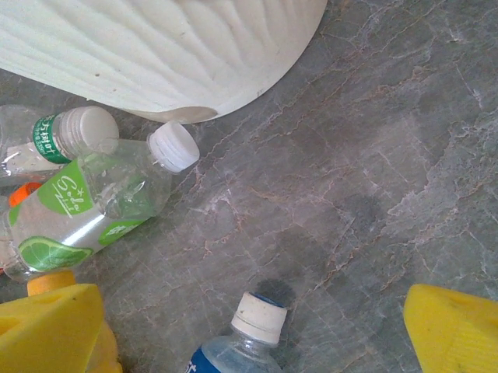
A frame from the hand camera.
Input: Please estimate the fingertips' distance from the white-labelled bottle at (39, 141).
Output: About 21.9 cm
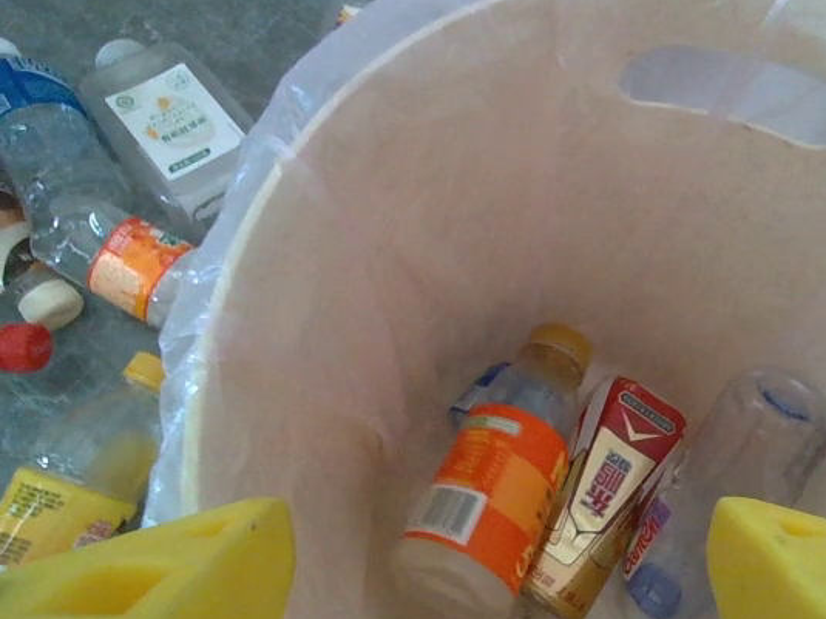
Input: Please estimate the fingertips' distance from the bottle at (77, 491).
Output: About 32.6 cm
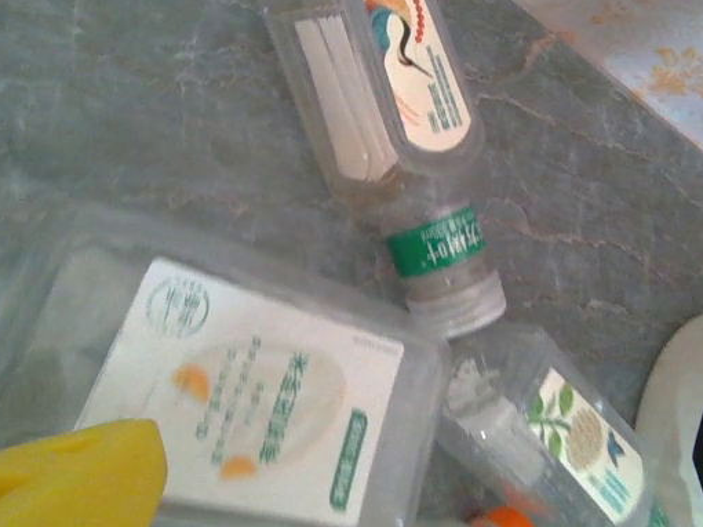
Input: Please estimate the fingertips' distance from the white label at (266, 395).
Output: About 8.6 cm
